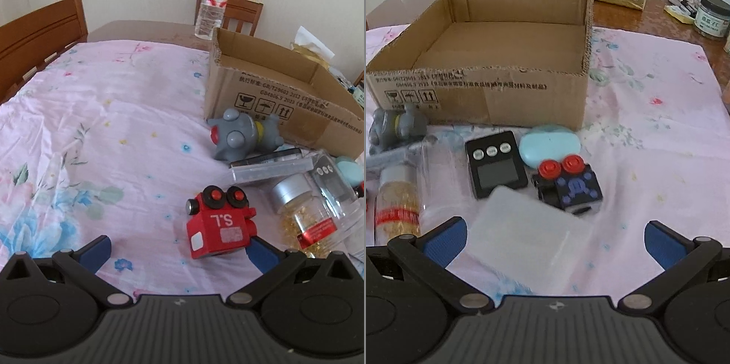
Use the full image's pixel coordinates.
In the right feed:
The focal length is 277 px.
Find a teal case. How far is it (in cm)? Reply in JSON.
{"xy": [549, 143], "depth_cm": 25.9}
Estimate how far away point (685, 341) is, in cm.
4.0
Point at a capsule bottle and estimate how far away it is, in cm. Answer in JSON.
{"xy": [396, 202], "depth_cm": 19.4}
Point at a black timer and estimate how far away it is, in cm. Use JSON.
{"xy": [495, 164], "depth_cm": 25.9}
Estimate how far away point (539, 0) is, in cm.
39.4
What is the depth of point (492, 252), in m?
0.18
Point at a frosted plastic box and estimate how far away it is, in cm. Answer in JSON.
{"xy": [529, 236], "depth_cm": 18.9}
